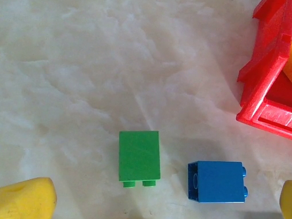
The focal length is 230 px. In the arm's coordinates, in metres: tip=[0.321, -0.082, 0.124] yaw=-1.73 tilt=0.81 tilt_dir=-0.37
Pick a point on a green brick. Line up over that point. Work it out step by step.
Green brick: at (139, 154)
Where the gripper would land: (141, 187)
Gap right in the image ≈ -0.005 m
Gap up in the image ≈ 0.025 m
Image right, in the arm's axes = (cos(yaw), sin(yaw)) = (cos(-1.73), sin(-1.73)) = (-0.159, -0.987)
Image up, in the arm's axes = (-sin(yaw), cos(yaw)) = (0.987, -0.159)
Move = gap right * image right + gap up * image up = -0.005 * (-0.159, -0.987) + 0.025 * (0.987, -0.159) = (0.025, 0.001) m
New position = tip + move = (0.321, -0.082) + (0.025, 0.001) = (0.346, -0.081) m
Distance to move = sqrt(0.025^2 + 0.001^2) = 0.025 m
Lined up already (within 0.02 m)? 0.025 >= 0.02, so no
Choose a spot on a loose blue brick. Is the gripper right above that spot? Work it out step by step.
Loose blue brick: at (217, 182)
Where the gripper would land: (141, 187)
Gap right in the image ≈ 0.057 m
Gap up in the image ≈ 0.005 m
Image right, in the arm's axes = (cos(yaw), sin(yaw)) = (cos(-1.73), sin(-1.73)) = (-0.159, -0.987)
Image up, in the arm's axes = (-sin(yaw), cos(yaw)) = (0.987, -0.159)
Move = gap right * image right + gap up * image up = 0.057 * (-0.159, -0.987) + 0.005 * (0.987, -0.159) = (-0.004, -0.057) m
New position = tip + move = (0.321, -0.082) + (-0.004, -0.057) = (0.317, -0.139) m
Distance to move = sqrt((-0.004)^2 + (-0.057)^2) = 0.057 m
Lined up (within 0.02 m)? 0.057 >= 0.02, so no
